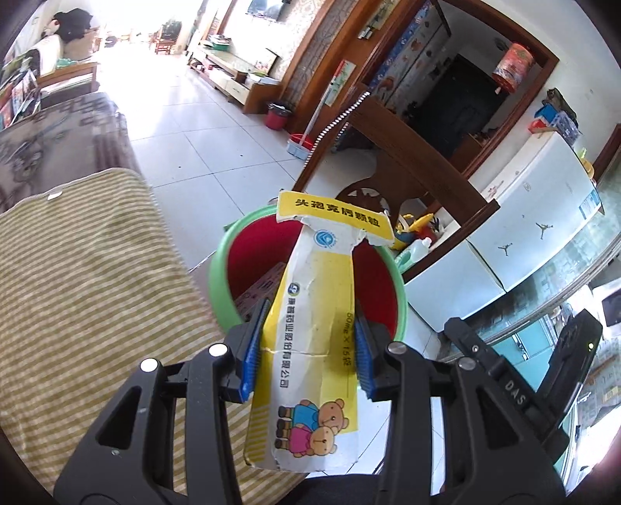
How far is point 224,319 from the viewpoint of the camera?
0.592 ft

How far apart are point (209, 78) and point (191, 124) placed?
1.310 m

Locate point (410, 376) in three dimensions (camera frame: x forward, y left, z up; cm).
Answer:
(6.2, -3.2, -4.2)

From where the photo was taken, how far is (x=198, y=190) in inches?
51.81

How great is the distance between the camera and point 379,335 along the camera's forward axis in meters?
0.089

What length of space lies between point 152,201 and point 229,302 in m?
0.205

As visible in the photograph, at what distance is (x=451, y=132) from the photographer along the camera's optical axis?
297.6 cm

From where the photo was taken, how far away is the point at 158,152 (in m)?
1.353

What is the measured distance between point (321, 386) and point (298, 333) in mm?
24

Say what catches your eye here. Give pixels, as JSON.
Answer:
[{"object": "green-striped tablecloth", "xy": [78, 271]}]

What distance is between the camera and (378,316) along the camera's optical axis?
1.051ft

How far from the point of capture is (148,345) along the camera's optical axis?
0.569ft

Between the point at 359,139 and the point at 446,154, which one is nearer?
the point at 359,139

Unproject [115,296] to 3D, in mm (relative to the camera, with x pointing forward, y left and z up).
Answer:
(181, 199, -55)

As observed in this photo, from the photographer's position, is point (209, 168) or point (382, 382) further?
point (209, 168)

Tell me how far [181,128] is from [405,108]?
296.4 cm

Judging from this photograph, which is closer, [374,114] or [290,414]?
[290,414]

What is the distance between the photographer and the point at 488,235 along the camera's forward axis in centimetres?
103.6
